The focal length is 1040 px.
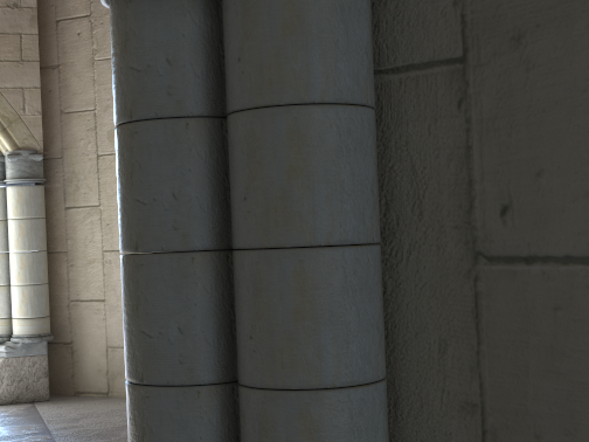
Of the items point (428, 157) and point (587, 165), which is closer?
point (587, 165)

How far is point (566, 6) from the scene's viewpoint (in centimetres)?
162

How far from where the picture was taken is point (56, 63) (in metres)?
7.46

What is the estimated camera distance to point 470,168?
174 centimetres

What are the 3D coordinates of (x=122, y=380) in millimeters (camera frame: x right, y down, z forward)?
(-1214, 1124, 7231)

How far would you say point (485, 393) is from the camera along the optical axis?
1723 millimetres

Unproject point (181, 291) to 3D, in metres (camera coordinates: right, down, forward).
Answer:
(-0.19, 0.12, 1.78)

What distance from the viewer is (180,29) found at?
1.79 metres

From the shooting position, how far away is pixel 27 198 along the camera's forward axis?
717cm

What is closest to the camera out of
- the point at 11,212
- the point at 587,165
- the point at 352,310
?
the point at 587,165

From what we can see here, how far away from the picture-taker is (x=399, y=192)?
1.84m

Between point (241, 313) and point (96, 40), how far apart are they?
589 centimetres

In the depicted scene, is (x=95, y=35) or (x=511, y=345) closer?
(x=511, y=345)

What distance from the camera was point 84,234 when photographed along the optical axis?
24.2 ft

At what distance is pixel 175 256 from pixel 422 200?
1.44 feet

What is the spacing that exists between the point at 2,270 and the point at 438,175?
597 centimetres

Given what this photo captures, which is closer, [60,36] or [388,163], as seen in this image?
[388,163]

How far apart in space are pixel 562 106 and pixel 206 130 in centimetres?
59

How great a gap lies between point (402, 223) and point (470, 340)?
24cm

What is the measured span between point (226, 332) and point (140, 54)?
0.51 metres

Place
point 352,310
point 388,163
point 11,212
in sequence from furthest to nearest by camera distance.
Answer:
point 11,212 → point 388,163 → point 352,310

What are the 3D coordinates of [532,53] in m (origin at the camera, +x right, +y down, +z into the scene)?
(0.38, -0.27, 1.66)

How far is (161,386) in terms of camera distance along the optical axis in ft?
5.88
